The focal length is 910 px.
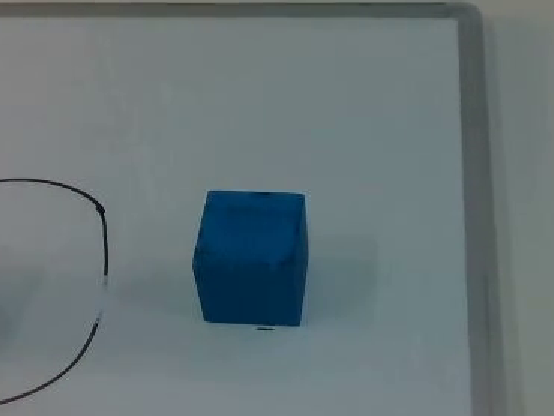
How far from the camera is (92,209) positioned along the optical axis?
0.548 meters

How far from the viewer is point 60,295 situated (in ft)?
1.656

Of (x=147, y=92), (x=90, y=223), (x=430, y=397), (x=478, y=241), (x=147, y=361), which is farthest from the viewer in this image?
(x=147, y=92)

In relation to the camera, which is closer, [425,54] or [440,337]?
[440,337]

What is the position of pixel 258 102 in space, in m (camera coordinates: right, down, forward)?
(-0.011, -0.068, 0.602)

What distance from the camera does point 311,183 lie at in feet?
1.792

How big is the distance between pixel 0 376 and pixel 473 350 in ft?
0.788

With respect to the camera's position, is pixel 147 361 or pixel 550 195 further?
pixel 550 195

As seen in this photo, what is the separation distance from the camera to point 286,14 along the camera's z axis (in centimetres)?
66.5

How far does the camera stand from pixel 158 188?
0.555 meters

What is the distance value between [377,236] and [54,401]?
0.633 feet

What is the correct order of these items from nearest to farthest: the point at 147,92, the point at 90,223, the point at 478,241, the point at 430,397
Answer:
the point at 430,397 < the point at 478,241 < the point at 90,223 < the point at 147,92

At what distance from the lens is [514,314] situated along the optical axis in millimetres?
473

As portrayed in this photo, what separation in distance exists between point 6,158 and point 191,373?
20.9 cm

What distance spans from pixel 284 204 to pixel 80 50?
26.2 cm

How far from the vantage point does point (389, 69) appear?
614 millimetres

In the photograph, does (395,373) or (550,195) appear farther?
(550,195)

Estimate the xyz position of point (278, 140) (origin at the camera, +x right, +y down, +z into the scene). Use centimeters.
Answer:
(0.1, -4.2, 57.6)

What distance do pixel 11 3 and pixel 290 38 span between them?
21.3cm

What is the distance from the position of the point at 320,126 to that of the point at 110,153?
13.2 centimetres

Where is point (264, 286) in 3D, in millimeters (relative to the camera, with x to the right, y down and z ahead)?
(-6, 38, 449)

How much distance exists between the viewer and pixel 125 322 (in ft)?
1.600

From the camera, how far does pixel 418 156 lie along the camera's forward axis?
55.5 cm
